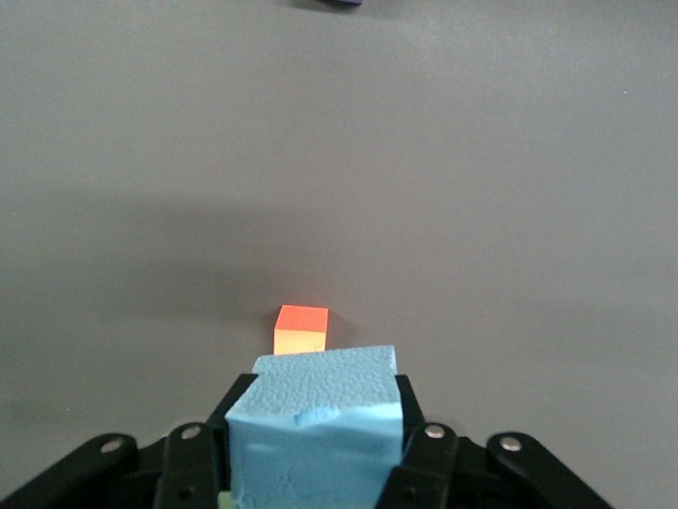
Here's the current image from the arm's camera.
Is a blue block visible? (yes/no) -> yes
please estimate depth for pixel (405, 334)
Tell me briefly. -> Around 54.9 centimeters.
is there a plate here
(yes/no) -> no
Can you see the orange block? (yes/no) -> yes
